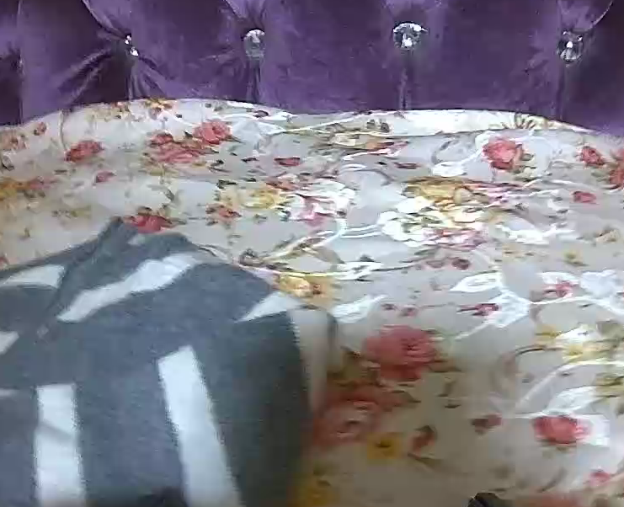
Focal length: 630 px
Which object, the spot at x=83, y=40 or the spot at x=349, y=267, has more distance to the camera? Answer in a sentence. It's the spot at x=83, y=40.
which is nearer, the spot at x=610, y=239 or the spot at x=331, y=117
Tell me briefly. The spot at x=610, y=239.
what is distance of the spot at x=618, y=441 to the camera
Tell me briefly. Looks like 0.15 m.
